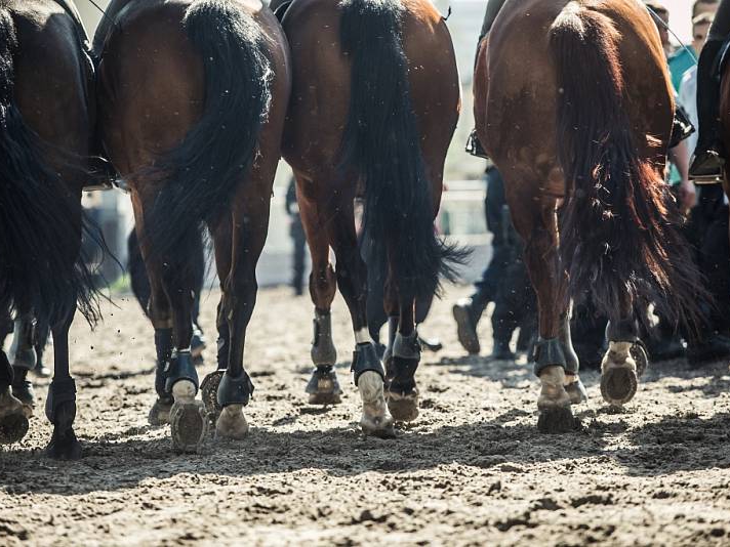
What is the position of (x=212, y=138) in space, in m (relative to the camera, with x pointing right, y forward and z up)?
(-0.65, 9.58, 0.57)

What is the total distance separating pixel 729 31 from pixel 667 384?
3340 millimetres

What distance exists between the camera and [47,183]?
9.34 meters

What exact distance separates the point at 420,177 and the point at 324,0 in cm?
105

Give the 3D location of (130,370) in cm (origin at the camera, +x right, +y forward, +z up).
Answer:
(-181, 1740, -75)

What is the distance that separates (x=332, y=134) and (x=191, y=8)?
1.18 meters

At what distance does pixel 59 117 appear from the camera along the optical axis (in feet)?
31.3

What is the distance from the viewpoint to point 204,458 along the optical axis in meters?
9.47

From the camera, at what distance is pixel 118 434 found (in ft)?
36.4

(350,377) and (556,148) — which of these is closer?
(556,148)

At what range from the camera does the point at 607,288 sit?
31.9 ft

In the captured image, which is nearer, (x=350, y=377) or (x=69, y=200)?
(x=69, y=200)

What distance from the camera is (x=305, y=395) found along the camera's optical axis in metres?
13.8

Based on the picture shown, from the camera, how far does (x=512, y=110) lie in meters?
10.5

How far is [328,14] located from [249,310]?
4.96 ft

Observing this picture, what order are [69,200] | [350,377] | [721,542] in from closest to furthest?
1. [721,542]
2. [69,200]
3. [350,377]

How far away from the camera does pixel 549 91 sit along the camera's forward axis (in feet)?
33.6

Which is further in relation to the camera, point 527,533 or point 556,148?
point 556,148

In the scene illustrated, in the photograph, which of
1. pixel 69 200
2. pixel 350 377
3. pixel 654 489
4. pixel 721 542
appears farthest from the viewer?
pixel 350 377

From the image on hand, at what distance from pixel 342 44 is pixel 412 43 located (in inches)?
16.3

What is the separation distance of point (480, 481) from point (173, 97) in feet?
8.33

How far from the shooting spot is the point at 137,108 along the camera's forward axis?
9.87 m

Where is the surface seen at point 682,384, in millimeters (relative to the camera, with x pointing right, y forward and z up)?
(1956, 13903, -686)
